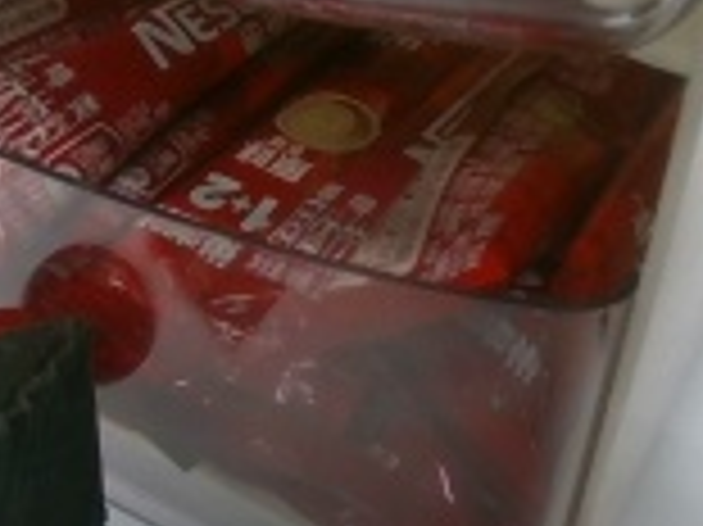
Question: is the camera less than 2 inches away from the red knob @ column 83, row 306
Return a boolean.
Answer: false

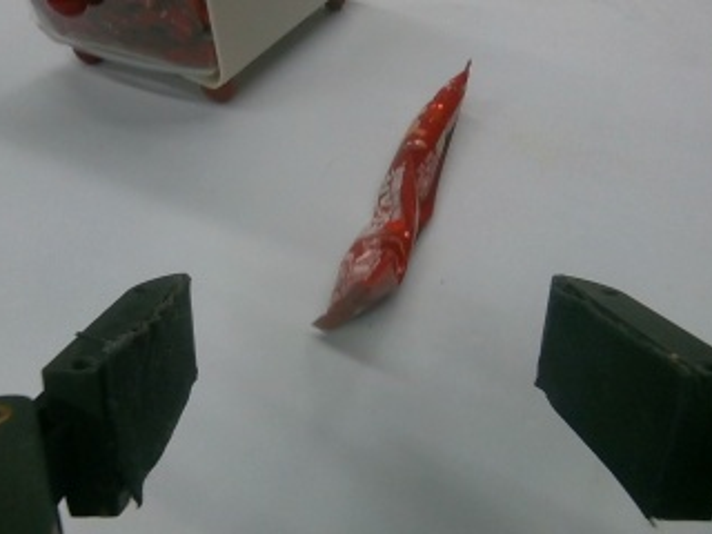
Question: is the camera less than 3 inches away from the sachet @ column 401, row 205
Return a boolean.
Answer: false

